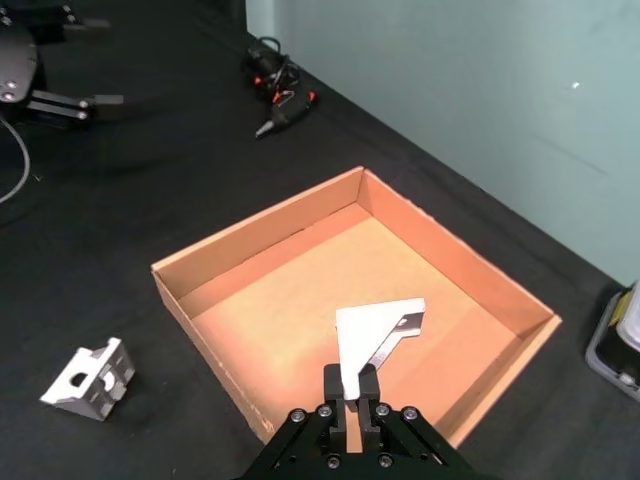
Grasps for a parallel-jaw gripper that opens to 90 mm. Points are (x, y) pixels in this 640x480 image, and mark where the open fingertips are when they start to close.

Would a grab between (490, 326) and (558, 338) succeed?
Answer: Yes

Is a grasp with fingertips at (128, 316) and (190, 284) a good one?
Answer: No

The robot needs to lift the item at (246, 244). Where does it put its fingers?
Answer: [[456, 368], [517, 423]]

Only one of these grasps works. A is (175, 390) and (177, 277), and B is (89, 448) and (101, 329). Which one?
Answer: B

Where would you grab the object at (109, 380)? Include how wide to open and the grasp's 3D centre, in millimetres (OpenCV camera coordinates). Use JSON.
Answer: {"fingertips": [[88, 443], [109, 332]], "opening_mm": 68, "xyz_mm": [-130, 85, 232]}

